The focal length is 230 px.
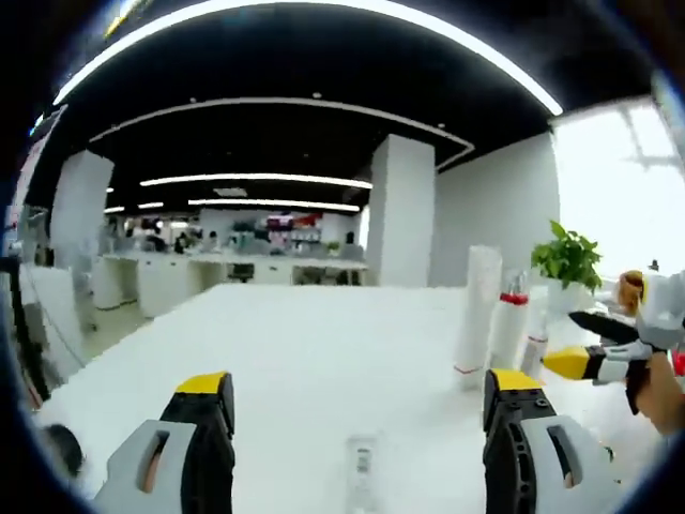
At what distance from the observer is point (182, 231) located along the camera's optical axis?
3593mm

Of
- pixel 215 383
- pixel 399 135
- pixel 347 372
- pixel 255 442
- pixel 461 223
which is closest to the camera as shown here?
pixel 215 383

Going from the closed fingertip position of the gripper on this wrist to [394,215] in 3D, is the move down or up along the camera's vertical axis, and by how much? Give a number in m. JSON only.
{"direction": "up", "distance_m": 0.757}

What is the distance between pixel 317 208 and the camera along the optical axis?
5054 mm

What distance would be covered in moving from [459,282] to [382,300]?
290.2 cm

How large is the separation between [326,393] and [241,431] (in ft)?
0.382

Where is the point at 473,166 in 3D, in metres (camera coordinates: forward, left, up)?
(2.940, -1.892, 1.639)

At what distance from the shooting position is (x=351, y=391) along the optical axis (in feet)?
0.837

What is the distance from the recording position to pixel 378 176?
3.101 m

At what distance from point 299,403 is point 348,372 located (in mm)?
99

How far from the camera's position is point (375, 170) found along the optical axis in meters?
3.228

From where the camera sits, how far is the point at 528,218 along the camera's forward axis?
2013mm

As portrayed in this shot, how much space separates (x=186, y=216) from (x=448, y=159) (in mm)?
5690

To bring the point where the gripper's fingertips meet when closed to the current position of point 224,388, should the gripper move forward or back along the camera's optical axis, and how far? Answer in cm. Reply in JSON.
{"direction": "back", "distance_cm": 4.2}

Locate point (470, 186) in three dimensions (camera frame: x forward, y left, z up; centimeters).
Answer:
(305.3, -183.8, 131.6)

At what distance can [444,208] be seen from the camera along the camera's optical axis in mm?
3751

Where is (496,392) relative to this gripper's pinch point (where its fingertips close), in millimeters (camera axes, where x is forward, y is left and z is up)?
(-48, -67, -4)

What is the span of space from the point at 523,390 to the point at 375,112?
2.939 metres

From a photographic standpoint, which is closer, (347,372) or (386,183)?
(347,372)

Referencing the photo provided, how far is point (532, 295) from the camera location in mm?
1024

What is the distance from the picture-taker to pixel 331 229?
511.6 cm

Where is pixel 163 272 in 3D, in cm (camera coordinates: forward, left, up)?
(186.2, 210.9, -2.0)

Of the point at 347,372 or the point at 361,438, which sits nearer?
the point at 361,438

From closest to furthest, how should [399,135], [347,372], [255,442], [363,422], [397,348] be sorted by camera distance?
1. [255,442]
2. [363,422]
3. [347,372]
4. [397,348]
5. [399,135]

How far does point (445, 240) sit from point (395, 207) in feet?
4.541

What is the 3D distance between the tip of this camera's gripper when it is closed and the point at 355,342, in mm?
304

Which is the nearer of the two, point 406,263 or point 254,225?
point 406,263
